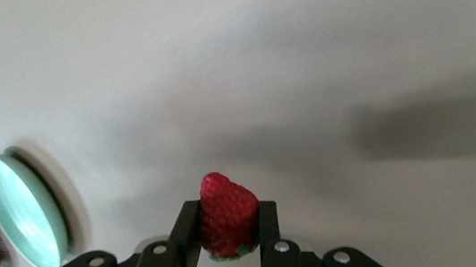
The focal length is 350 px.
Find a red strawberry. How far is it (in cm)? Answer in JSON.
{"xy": [229, 207], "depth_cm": 14.8}
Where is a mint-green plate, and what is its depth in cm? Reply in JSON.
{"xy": [23, 209], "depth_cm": 52.1}
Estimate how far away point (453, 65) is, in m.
0.178
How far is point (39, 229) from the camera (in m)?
0.518
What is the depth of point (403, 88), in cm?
19.3
